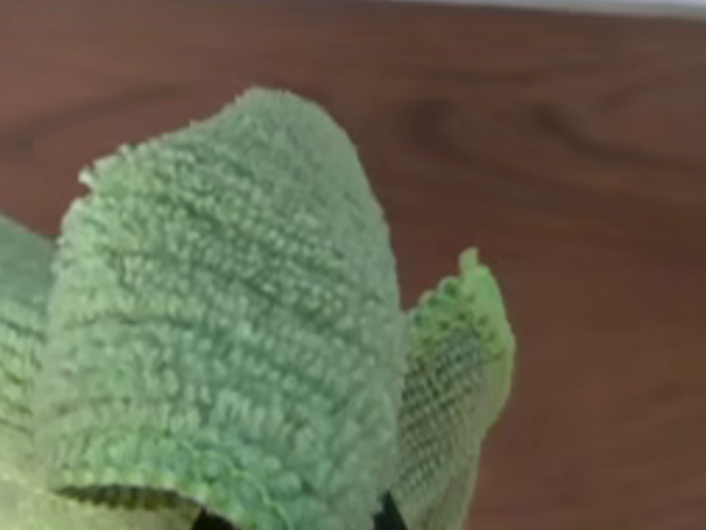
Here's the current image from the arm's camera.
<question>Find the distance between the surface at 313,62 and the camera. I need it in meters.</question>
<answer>0.514 m.</answer>
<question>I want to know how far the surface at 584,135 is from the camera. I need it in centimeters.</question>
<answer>52.7 cm.</answer>
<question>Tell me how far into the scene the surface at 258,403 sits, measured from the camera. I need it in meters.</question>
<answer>0.081 m.</answer>
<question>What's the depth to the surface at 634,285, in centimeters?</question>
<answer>50.5 cm.</answer>
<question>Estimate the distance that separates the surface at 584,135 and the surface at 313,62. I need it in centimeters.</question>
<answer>16.1 cm.</answer>
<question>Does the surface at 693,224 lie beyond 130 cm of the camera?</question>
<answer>Nope.</answer>
